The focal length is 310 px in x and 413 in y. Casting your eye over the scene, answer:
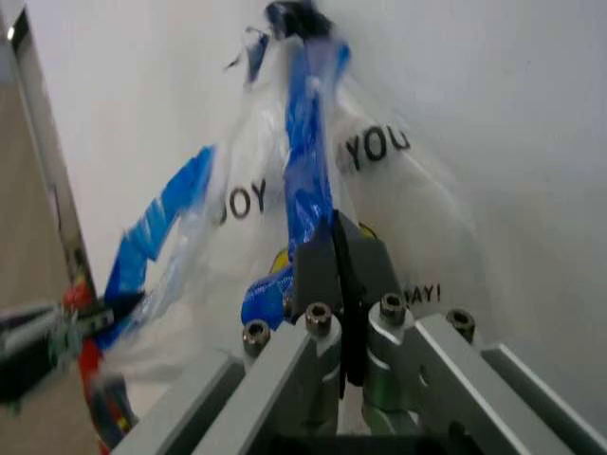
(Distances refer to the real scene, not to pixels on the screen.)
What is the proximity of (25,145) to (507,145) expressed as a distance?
2477mm

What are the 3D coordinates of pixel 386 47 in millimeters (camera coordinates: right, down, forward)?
(112, -179, 397)

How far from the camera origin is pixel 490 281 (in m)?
0.376

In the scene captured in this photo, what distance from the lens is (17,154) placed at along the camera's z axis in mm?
1825

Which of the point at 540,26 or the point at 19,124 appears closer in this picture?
the point at 540,26

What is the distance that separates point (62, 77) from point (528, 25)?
3.286 ft

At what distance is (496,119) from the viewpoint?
35.0cm

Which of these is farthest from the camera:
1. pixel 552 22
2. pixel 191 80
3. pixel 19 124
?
pixel 19 124

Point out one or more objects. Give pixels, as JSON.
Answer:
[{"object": "blue strip", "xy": [306, 161]}]

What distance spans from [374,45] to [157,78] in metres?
0.442

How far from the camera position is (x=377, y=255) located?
0.116 m

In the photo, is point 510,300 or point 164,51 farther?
point 164,51

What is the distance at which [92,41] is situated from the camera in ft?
2.309

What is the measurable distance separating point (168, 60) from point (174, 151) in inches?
5.17

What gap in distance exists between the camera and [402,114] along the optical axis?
39.9cm

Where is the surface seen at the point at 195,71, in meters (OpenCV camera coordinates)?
(-0.193, -0.221, 0.562)

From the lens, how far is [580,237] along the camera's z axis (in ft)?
1.079

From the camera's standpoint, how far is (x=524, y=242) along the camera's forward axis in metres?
0.355
